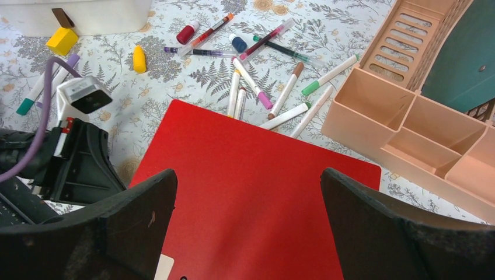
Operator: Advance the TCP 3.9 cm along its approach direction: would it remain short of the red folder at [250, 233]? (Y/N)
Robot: N
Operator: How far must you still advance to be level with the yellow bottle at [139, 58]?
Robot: It's 33.1 cm.
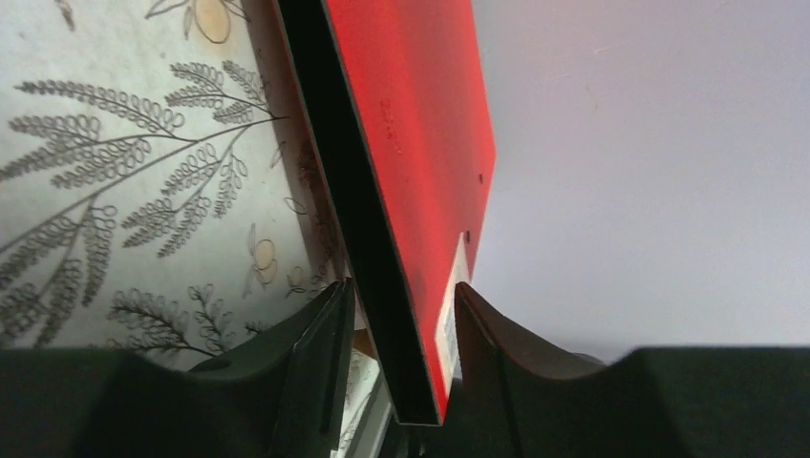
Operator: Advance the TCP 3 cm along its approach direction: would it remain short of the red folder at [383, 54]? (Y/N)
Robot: Y
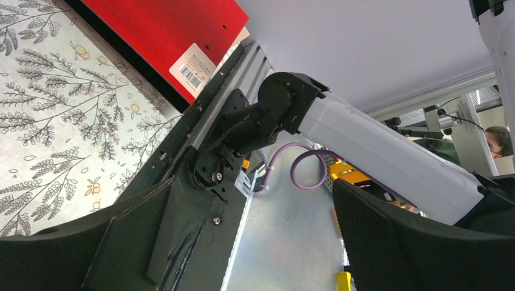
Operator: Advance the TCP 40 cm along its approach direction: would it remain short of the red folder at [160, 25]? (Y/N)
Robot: N
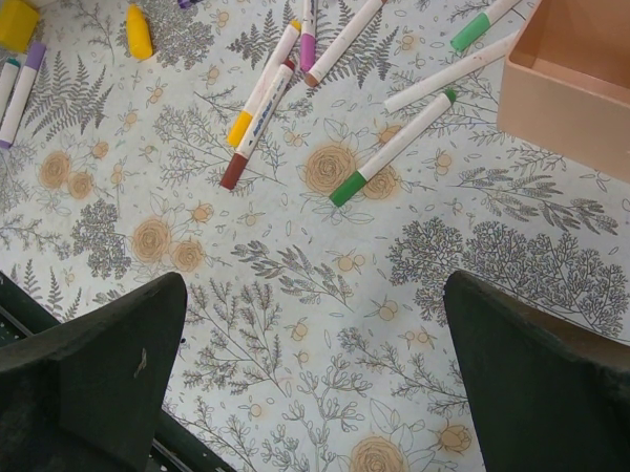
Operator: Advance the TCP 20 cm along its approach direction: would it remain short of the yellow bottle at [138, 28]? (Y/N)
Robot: Y
